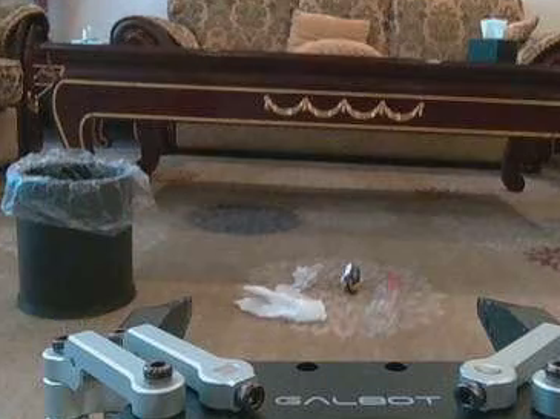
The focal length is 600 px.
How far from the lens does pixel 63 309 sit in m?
1.153

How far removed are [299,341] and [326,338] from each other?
0.159 feet

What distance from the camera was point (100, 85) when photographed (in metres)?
1.719

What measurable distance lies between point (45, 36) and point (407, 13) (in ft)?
6.390

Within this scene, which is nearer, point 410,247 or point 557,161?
point 410,247

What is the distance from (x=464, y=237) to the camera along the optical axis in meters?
1.777

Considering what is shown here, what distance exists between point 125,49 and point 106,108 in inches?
7.20

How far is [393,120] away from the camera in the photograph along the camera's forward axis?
168.3 centimetres

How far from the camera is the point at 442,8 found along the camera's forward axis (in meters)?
3.328

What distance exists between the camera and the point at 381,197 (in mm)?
2257

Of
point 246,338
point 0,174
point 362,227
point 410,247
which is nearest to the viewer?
point 246,338

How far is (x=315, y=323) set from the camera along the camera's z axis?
1.168 m

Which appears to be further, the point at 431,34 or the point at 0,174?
the point at 431,34

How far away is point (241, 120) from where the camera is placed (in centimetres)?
162.9

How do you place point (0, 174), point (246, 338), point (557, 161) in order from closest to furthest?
point (246, 338) < point (0, 174) < point (557, 161)

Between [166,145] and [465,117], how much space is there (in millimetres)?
1687

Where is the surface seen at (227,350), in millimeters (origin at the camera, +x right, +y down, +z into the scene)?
(-89, 242, 1058)

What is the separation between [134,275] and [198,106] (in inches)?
22.30

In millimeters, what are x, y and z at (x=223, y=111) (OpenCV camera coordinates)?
(-162, -284, 1723)

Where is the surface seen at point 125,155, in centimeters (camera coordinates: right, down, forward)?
(-73.0, -25.7, 286.3)

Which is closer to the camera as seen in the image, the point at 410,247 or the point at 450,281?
the point at 450,281

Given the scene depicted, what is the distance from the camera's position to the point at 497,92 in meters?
1.666

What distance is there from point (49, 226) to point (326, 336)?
21.27 inches
